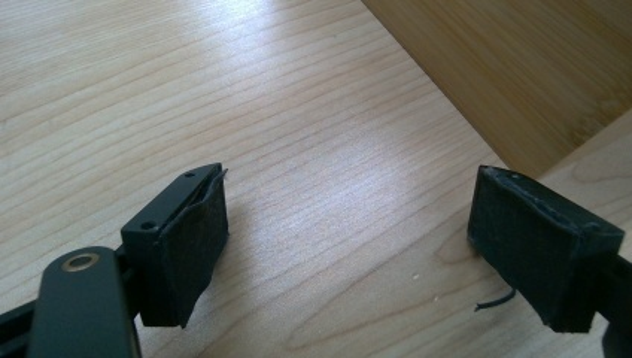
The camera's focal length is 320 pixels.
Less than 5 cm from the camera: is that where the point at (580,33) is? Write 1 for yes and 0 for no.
0
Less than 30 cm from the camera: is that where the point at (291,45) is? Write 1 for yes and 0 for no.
1
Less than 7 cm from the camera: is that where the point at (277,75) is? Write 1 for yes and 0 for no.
0
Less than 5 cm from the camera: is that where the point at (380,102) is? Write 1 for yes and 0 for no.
0
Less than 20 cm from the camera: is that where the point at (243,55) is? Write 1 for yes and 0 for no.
1
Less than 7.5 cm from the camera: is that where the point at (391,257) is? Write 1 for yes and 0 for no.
0
